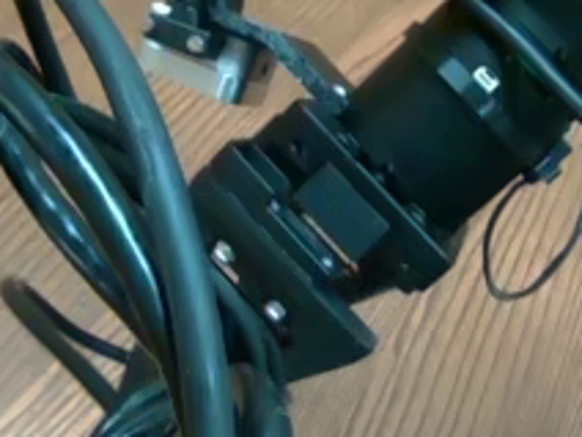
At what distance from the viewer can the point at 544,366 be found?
0.593 meters

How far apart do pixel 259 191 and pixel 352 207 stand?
0.027 metres

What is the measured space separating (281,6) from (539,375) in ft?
1.429

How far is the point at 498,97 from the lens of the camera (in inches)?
10.21

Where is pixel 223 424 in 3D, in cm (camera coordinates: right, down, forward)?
(-0.7, 2.1, 9.0)

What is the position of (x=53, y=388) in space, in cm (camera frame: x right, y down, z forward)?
(-13.8, 9.8, 51.3)

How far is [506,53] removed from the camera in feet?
0.847

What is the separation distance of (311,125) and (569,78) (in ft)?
0.251

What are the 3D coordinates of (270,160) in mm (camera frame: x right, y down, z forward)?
(-6, -16, 252)

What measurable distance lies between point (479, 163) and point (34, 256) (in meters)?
0.389

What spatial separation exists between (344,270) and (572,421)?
374 mm

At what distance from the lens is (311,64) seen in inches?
11.28

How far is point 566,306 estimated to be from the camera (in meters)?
0.636

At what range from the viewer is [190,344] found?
0.093m

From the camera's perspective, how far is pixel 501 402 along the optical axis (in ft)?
1.856

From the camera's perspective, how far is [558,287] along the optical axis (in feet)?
2.126

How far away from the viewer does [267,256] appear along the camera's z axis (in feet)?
0.785
